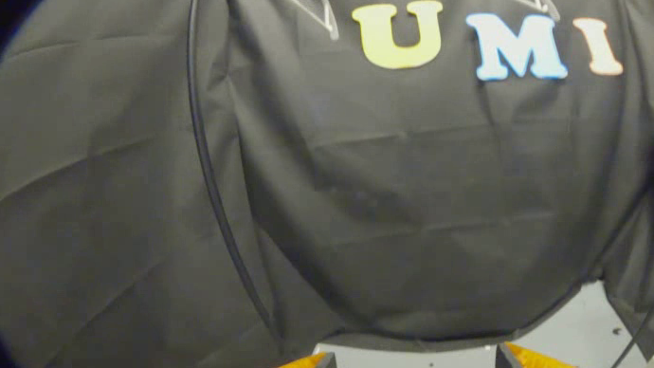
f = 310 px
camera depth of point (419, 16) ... 90 cm.
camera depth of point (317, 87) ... 101 cm.
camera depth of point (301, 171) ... 105 cm.
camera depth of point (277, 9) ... 99 cm.
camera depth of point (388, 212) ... 100 cm.
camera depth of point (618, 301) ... 84 cm.
